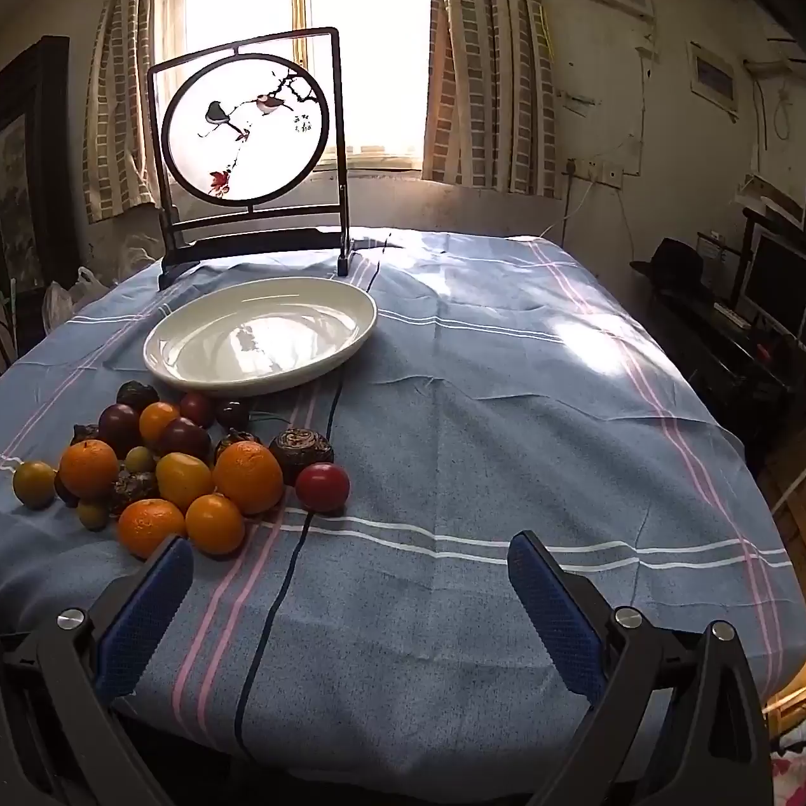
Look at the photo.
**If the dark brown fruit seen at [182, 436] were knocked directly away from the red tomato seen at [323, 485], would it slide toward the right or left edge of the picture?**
left

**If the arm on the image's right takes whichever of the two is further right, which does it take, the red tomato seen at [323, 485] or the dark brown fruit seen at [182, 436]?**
the red tomato

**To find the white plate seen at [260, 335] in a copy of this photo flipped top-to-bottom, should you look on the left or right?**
left

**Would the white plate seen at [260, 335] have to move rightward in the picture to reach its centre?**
yes

